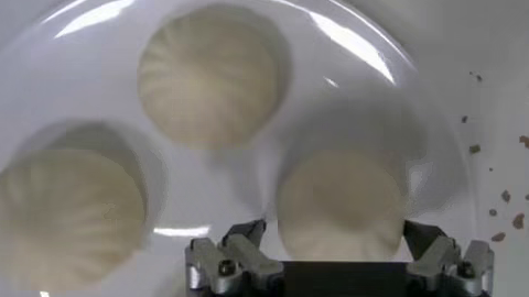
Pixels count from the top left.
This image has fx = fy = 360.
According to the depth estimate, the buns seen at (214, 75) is 20.8 cm from the camera.
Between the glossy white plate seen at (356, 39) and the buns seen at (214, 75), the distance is 8.9 cm.
